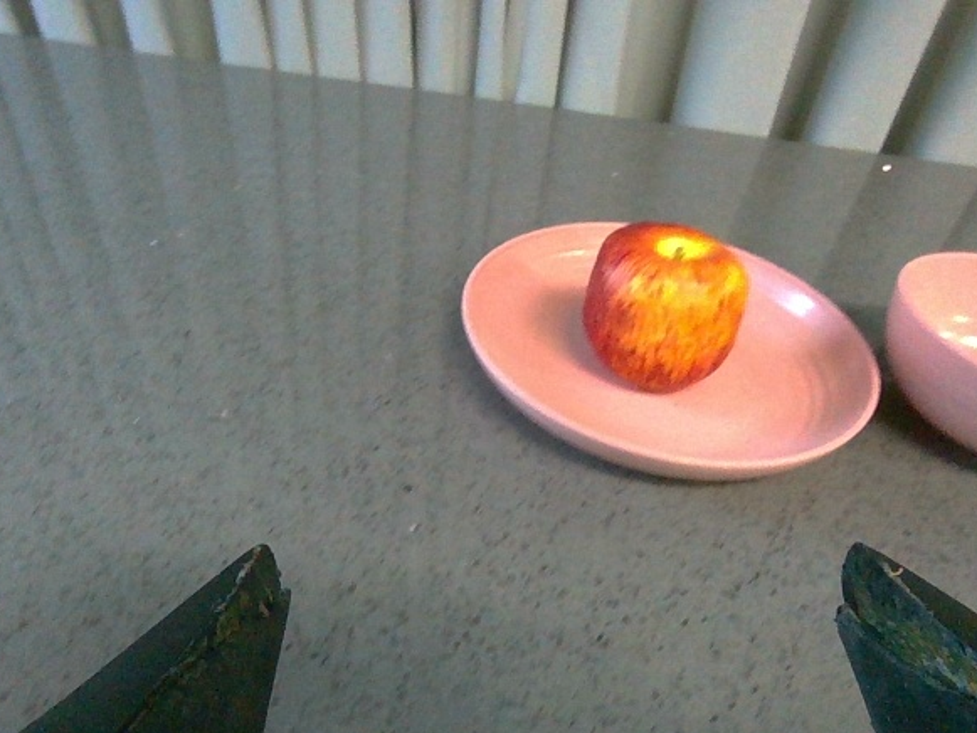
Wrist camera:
(1) Horizontal alignment with the bowl located at [964, 353] requires moving which way, left or right?
A) left
B) right
Solution: B) right
(2) Horizontal alignment with the apple located at [666, 306] requires moving which way, left or right?
A) right
B) left
Solution: A) right
(3) Project the fingertip-to-plate located at [523, 321] vector onto the approach axis: how long is it?
A) 24.0 centimetres
B) 14.7 centimetres
Solution: A) 24.0 centimetres
